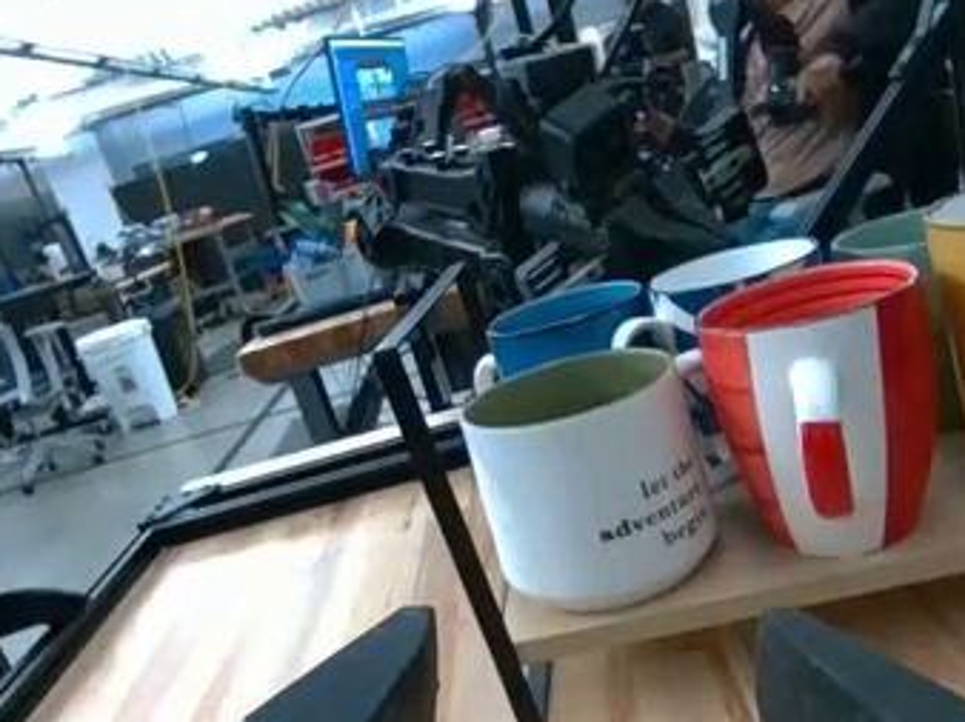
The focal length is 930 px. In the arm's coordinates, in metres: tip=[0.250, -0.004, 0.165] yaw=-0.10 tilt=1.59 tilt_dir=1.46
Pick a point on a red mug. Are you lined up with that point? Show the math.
Red mug: at (823, 412)
Where the gripper would land if lowered vertically: below the picture
Gap right in the picture ≈ 0.082 m
Gap up in the picture ≈ 0.217 m
Picture right, in the arm's axes = (cos(yaw), sin(yaw)) = (cos(-0.10), sin(-0.10)) = (0.995, -0.100)
Picture up, in the arm's axes = (-sin(yaw), cos(yaw)) = (0.100, 0.995)
Move = gap right × picture right + gap up × picture up = 0.082 × (0.995, -0.100) + 0.217 × (0.100, 0.995) = (0.103, 0.208) m
New position = tip + move = (0.250, -0.004) + (0.103, 0.208) = (0.353, 0.204) m
Length of the move = √(0.103² + 0.208²) = 0.232 m
Lined up (within 0.02 m)? 0.232 ≥ 0.02, so no
